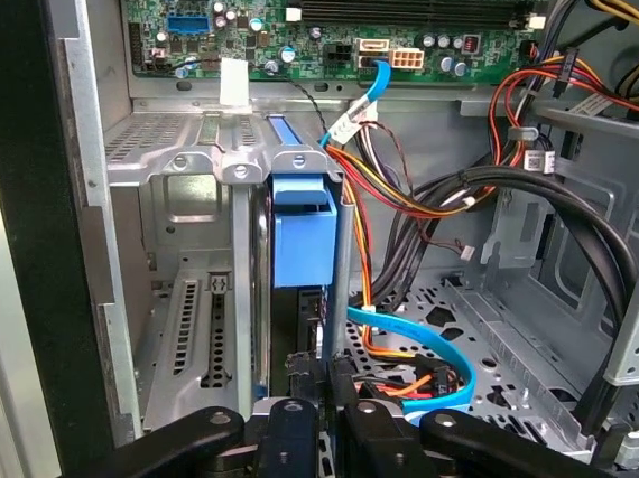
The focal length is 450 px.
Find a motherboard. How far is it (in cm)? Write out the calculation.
Pixel: (312, 10)
Opposite edges: (123, 12), (543, 12)
Size in pixels = 543 - 123 = 420 px
True size ~ 24.3 cm
Depth = focal length * true size / size in pixels = 450 * 24.3 / 420 = 26.0 cm
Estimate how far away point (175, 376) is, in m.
0.220
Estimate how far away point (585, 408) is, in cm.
21.7
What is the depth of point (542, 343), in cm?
28.1
